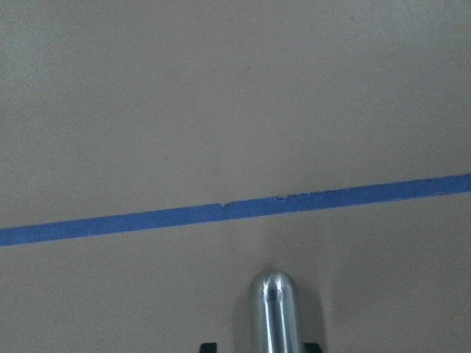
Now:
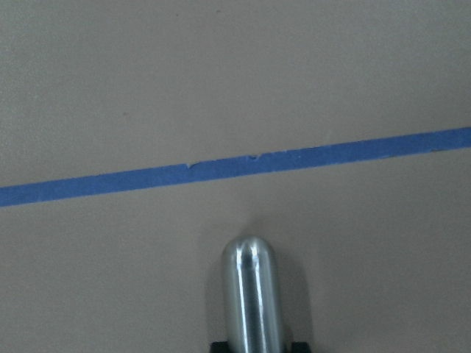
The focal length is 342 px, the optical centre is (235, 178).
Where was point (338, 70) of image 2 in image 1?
[355, 121]
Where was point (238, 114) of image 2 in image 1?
[266, 159]
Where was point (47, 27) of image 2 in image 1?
[97, 80]
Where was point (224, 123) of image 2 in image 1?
[254, 168]
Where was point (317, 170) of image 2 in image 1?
[337, 210]
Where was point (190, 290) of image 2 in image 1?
[224, 317]
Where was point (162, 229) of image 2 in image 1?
[199, 261]
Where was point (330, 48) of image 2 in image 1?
[347, 102]
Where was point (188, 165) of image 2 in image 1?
[222, 205]
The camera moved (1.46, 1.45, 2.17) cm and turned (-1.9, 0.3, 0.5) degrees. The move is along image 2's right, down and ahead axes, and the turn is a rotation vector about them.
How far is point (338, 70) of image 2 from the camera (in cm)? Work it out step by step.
In image 1: (355, 121)
Lens distortion: small
Without the rotation = (355, 121) rotated by (1.9, -0.3, -0.5) degrees = (353, 108)
Disparity in y = 108 - 70 = 38 px
Pixels from centre = 108 - 178 = -70 px
Depth = (focal length × move down - pixels from centre × move ahead) / disparity = (342 × 1.45 - (-70) × 2.17) / 38 = (495.9 - (-151.9)) / 38 = 647.8 / 38 = 17.0 cm
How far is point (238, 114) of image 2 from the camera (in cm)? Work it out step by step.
In image 1: (266, 159)
Lens distortion: small
Without the rotation = (266, 159) rotated by (1.9, -0.3, -0.5) degrees = (264, 147)
Disparity in y = 147 - 114 = 33 px
Pixels from centre = 147 - 178 = -31 px
Depth = (focal length × move down - pixels from centre × move ahead) / disparity = (342 × 1.45 - (-31) × 2.17) / 33 = (495.9 - (-67.27)) / 33 = 563.17 / 33 = 17.1 cm
